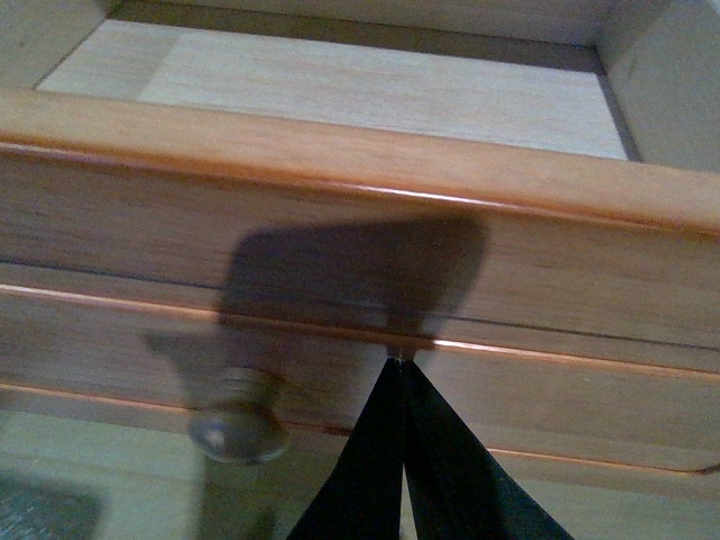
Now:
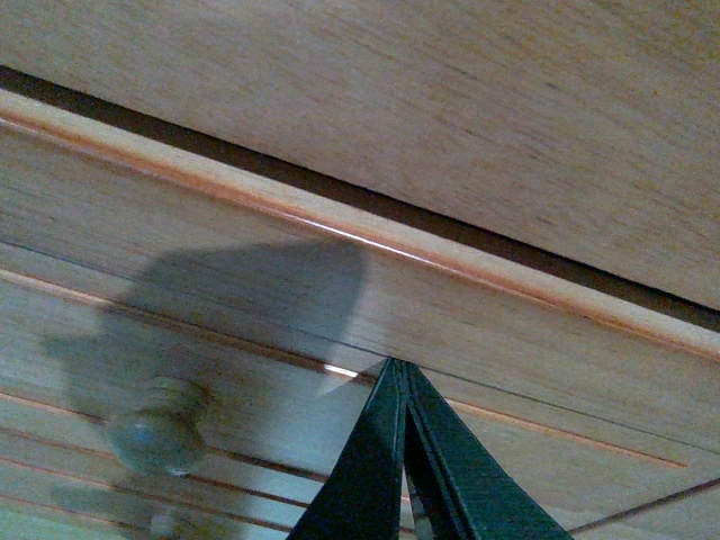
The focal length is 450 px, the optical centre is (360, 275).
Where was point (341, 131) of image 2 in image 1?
out of view
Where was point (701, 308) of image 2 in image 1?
out of view
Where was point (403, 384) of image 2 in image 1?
on the gripper
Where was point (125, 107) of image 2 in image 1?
out of view
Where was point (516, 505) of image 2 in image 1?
on the gripper
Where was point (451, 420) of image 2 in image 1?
on the gripper
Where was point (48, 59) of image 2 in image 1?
out of view
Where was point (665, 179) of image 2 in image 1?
out of view
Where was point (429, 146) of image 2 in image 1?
out of view
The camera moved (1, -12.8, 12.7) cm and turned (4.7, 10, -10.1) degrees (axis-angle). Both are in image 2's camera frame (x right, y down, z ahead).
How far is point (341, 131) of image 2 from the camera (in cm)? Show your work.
In image 1: out of view, so can't triangulate
Depth ≈ 6.0 cm
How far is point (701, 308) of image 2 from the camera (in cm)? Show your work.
In image 1: out of view, so can't triangulate
Depth ≈ 7.8 cm
